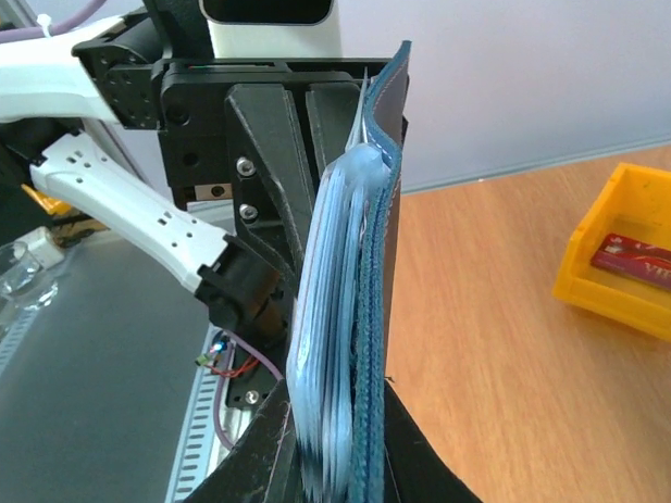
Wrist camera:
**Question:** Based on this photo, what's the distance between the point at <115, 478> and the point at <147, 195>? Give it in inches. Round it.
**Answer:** That's roughly 12 inches.

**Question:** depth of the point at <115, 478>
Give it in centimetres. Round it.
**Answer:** Roughly 47 centimetres.

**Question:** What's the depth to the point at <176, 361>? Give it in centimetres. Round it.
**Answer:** It's about 56 centimetres away.

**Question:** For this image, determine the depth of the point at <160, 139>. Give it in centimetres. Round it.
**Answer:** That's 16 centimetres.

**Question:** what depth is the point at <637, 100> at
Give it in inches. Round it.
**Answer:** Somewhere near 25 inches.

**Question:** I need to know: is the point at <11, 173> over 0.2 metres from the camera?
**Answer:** yes

